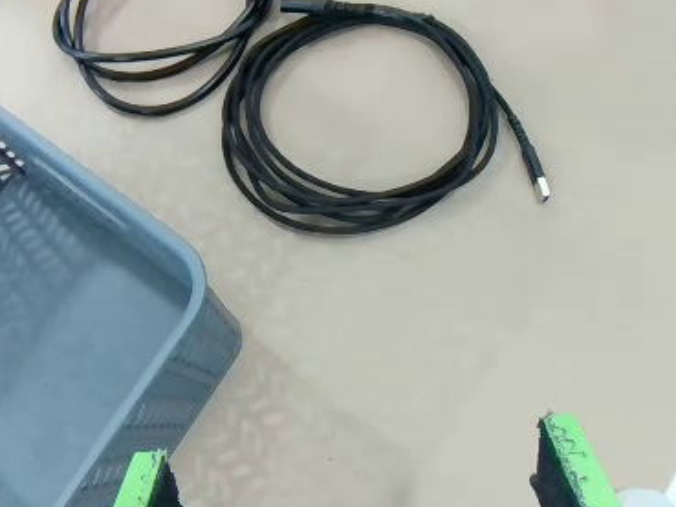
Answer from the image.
Estimate how far from the lens the spot at pixel (240,13) is. (in centimetres)
approximately 44.0 cm

What's the camera's distance to the spot at pixel (389,48), in centimetres?
approximately 42.4 cm

Tell me how far into the scene the spot at pixel (334,323) sits, measured from the camera. (in centimetres)
approximately 38.0 cm

Is the spot at pixel (57,463) less than 30 cm away from where the picture was taken?
no

How far back from the lens is the spot at pixel (664,286), in centimetres?
approximately 37.2 cm

How far from the camera would you say the spot at pixel (83,346) is, in centimetres?
approximately 38.4 cm

What's the z-distance of the spot at pixel (66,337) from the camera, in centimetres?
approximately 38.6 cm

